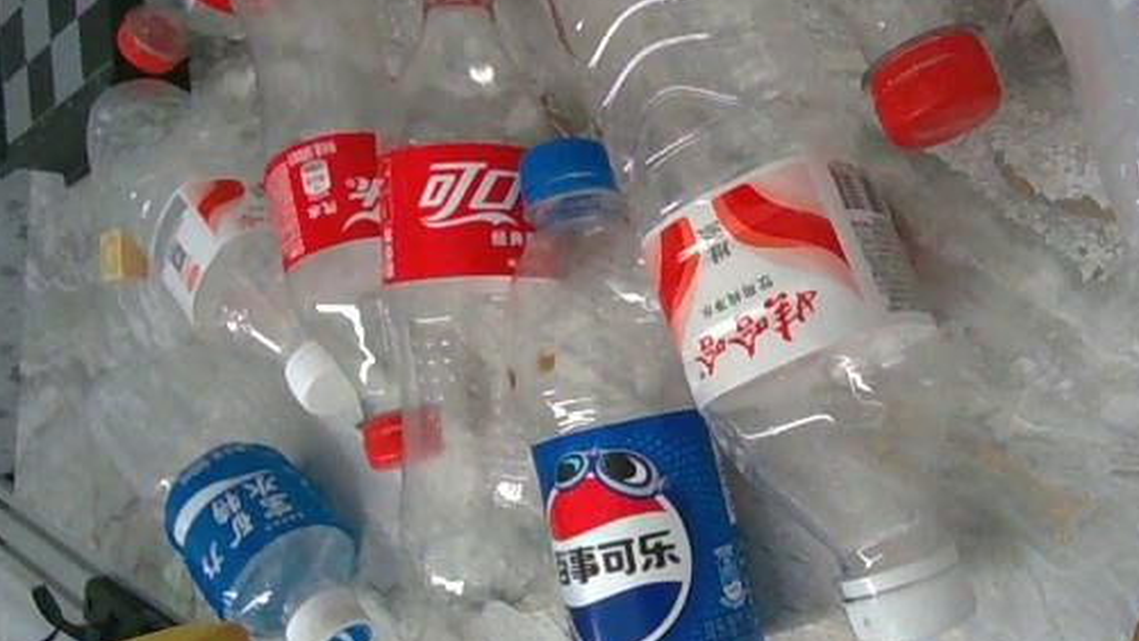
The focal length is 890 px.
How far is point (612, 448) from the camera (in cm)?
25.5
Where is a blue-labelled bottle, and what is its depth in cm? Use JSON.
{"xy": [644, 567], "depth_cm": 24.9}
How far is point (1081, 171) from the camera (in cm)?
23.2
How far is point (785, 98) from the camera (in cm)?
23.5
